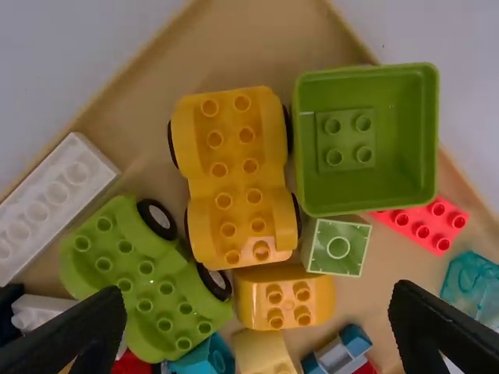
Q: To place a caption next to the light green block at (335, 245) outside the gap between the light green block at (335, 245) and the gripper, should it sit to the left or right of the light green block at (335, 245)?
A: right
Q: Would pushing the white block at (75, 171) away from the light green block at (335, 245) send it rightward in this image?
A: no
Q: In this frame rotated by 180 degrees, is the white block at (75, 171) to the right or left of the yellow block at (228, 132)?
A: right
